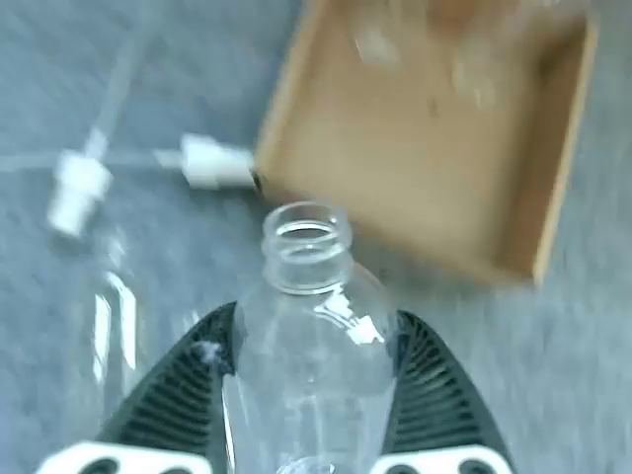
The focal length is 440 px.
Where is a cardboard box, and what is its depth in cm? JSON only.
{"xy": [425, 168], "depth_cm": 27.6}
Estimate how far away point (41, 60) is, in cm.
27.6
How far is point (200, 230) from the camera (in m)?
0.260
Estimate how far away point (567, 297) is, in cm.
26.4
